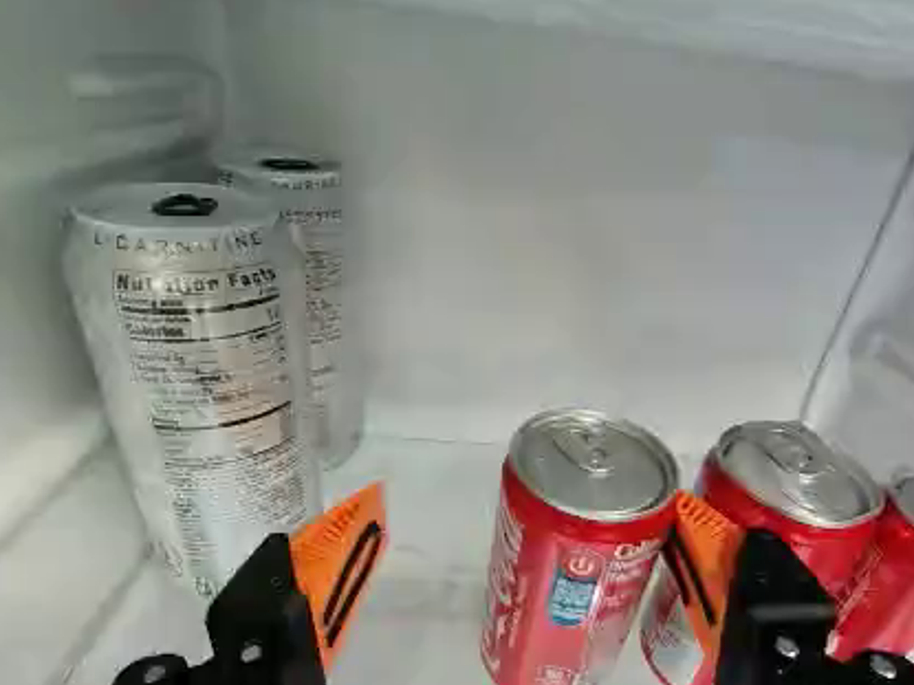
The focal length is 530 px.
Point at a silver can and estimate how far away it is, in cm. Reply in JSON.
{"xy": [183, 278], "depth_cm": 14.9}
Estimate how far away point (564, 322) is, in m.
0.320
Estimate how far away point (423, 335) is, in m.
0.319
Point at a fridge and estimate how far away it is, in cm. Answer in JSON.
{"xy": [712, 142], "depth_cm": 27.2}
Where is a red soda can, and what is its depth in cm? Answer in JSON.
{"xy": [584, 481], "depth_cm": 15.8}
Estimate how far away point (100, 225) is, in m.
0.143
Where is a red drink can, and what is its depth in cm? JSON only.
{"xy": [771, 476], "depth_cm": 16.8}
